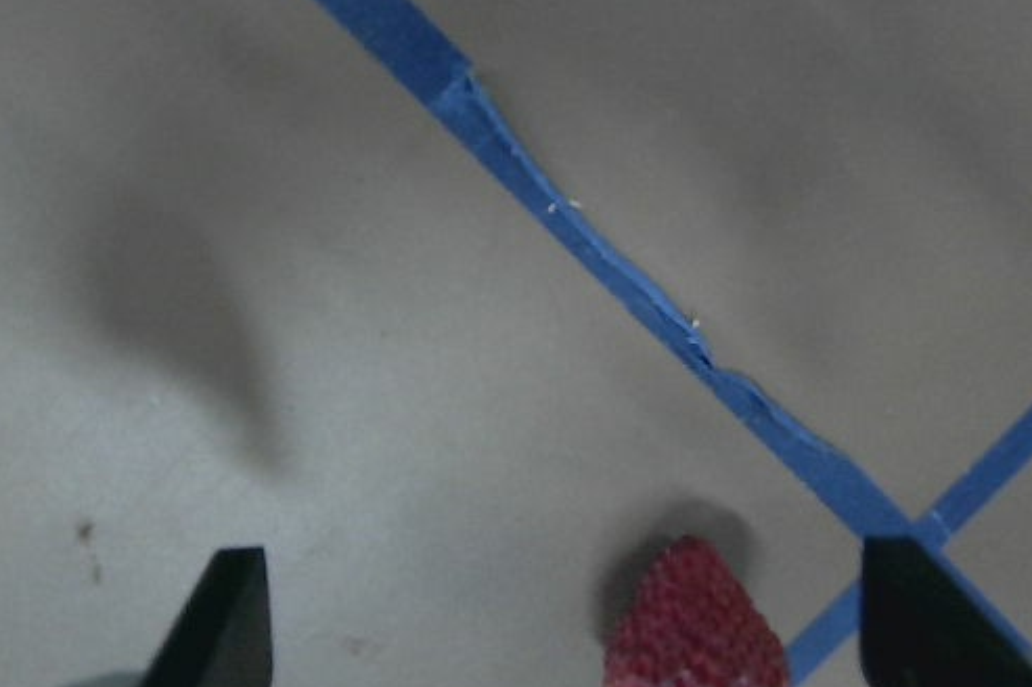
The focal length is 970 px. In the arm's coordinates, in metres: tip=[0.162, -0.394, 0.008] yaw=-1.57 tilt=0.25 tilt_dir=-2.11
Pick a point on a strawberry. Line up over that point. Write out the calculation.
Strawberry: at (693, 650)
Going straight down, the gripper lands at: (533, 513)
Offset right in the picture ~ 0.023 m
Offset up in the picture ~ -0.019 m
Picture right, in the arm's axes = (cos(yaw), sin(yaw)) = (cos(-1.57), sin(-1.57)) = (0.001, -1.000)
Picture up, in the arm's axes = (-sin(yaw), cos(yaw)) = (1.000, 0.001)
Move = offset right * picture right + offset up * picture up = 0.023 * (0.001, -1.000) + (-0.019) * (1.000, 0.001) = (-0.019, -0.023) m
Target = tip + move = (0.162, -0.394) + (-0.019, -0.023) = (0.143, -0.417) m
Distance to move = sqrt((-0.019)**2 + (-0.023)**2) = 0.030 m
Already lined up (within 0.02 m)? 0.030 >= 0.02, so no
